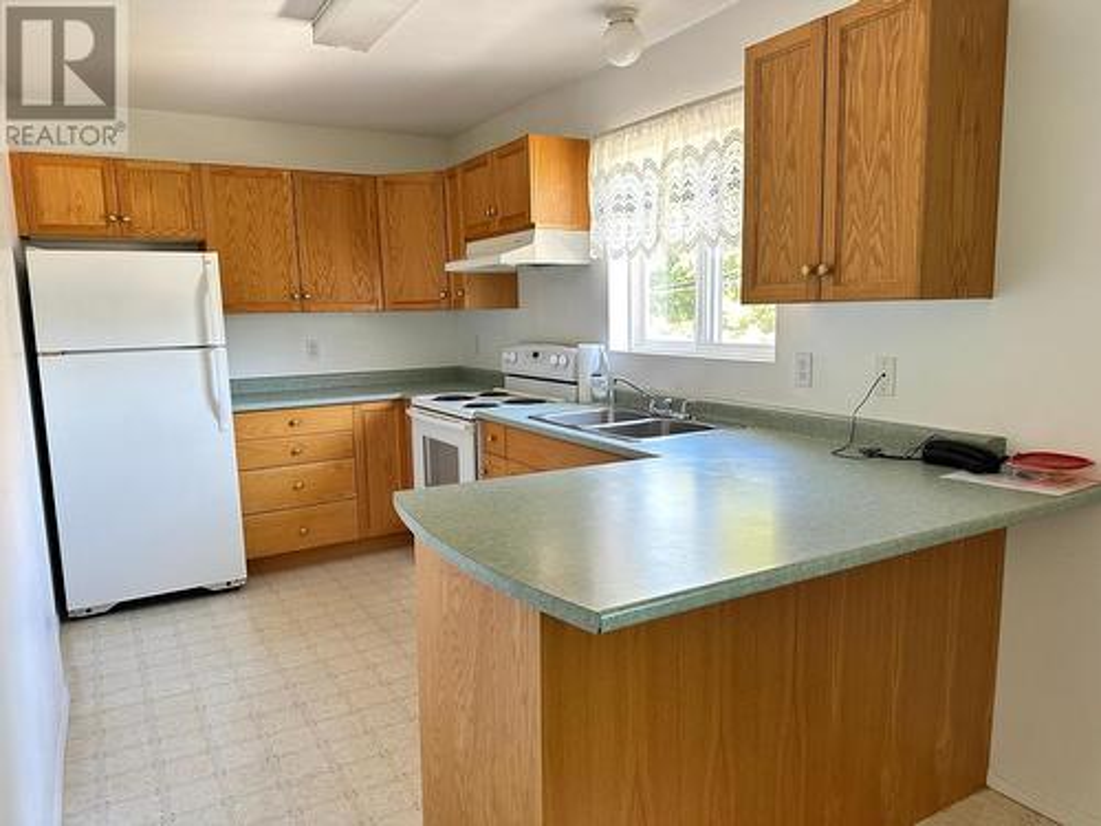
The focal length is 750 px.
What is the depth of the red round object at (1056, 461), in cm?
183.2
